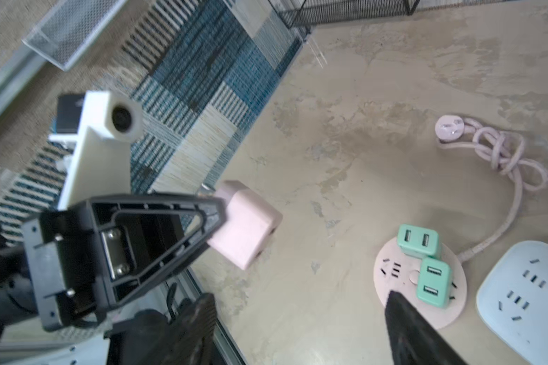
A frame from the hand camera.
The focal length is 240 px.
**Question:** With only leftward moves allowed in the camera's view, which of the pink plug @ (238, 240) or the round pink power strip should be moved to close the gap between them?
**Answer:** the round pink power strip

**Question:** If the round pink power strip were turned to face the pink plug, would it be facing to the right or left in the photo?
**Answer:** left

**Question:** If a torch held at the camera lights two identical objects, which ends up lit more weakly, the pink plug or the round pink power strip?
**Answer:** the round pink power strip

